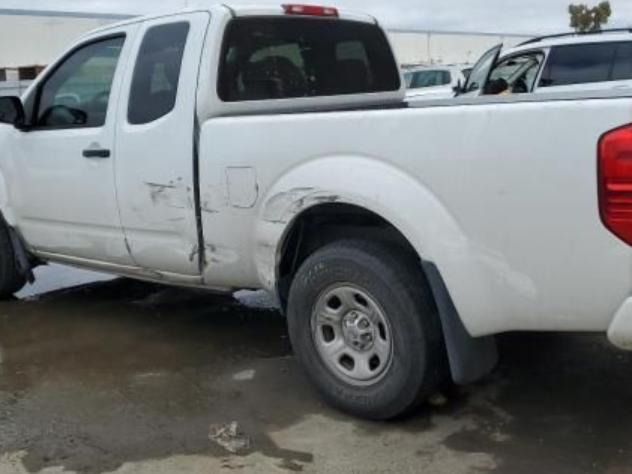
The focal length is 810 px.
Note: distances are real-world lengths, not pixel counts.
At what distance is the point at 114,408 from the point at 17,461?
59 cm

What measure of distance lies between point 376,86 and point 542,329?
8.24 feet

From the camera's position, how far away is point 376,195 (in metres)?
3.41

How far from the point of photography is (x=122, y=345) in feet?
16.6

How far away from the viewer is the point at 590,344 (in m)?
4.61

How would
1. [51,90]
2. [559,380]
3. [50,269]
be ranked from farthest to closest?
[50,269] > [51,90] > [559,380]

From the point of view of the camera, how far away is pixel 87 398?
425 cm

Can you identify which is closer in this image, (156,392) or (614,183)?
(614,183)

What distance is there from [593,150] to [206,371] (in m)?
2.55

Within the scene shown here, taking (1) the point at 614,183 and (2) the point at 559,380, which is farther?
(2) the point at 559,380

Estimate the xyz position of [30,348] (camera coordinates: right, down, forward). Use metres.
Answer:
(-1.76, 0.69, 5.09)

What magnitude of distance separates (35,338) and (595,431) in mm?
3490

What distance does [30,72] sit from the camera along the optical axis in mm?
59415

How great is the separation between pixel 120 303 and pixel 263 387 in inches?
83.8

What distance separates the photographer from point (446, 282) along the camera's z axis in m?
3.28

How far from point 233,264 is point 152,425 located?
0.91 meters

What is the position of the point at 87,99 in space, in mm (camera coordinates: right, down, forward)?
(-1422, -858, 5080)

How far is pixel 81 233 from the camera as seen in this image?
5.16m

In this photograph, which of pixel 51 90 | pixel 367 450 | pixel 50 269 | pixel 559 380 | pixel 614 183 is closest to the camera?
pixel 614 183

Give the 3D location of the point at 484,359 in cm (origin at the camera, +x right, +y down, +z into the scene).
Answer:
(71, 52, 344)

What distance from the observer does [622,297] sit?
115 inches

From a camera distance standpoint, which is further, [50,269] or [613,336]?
[50,269]

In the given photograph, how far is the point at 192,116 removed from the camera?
4.28 meters
